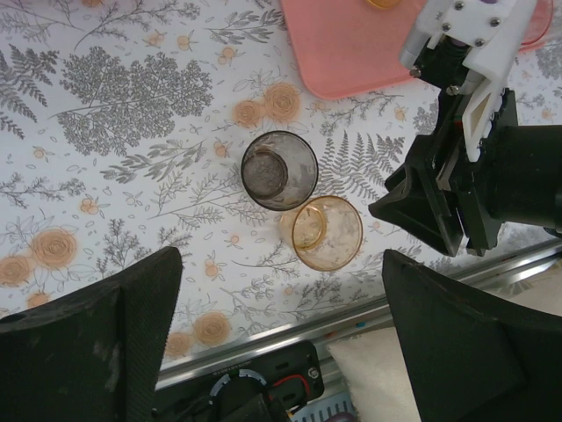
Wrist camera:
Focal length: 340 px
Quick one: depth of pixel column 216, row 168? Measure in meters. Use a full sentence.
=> In camera coordinates, pixel column 216, row 168 has a depth of 0.376 m.
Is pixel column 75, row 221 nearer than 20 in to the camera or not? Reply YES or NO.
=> YES
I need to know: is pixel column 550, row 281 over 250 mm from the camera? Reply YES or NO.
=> YES
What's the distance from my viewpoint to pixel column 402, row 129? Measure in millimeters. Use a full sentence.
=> Pixel column 402, row 129 sits 433 mm from the camera.
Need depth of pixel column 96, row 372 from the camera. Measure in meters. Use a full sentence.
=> The range from the camera to pixel column 96, row 372 is 0.076 m.
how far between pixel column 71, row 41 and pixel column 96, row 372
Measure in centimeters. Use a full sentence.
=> Pixel column 71, row 41 and pixel column 96, row 372 sit about 36.3 cm from each other.
